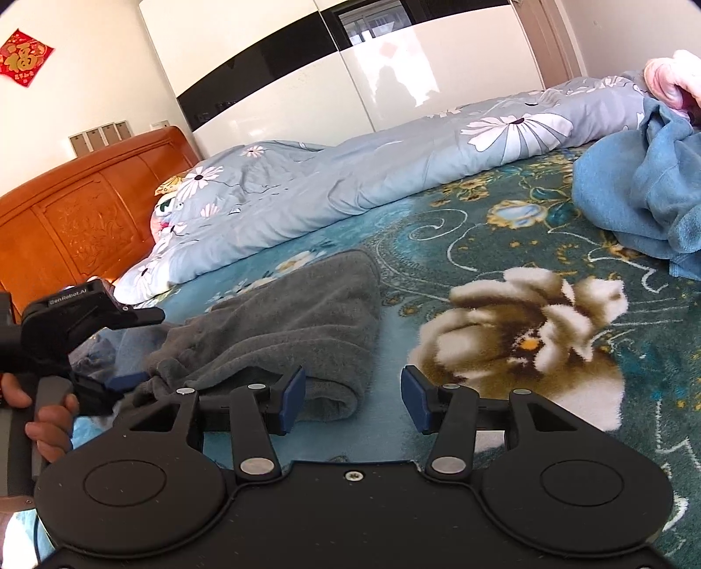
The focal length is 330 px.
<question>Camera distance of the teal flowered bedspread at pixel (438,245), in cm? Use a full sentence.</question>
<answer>The teal flowered bedspread at pixel (438,245) is at a depth of 34.2 cm.</answer>
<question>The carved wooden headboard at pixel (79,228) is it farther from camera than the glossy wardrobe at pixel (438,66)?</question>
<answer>no</answer>
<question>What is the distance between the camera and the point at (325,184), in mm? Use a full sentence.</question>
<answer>In camera coordinates, the point at (325,184) has a depth of 644 mm.</answer>
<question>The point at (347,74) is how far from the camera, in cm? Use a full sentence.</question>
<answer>The point at (347,74) is at a depth of 148.6 cm.</answer>
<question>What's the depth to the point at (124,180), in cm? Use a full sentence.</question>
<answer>From where the picture was taken, the point at (124,180) is about 109.2 cm away.</answer>
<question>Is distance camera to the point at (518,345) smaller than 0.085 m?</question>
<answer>no</answer>
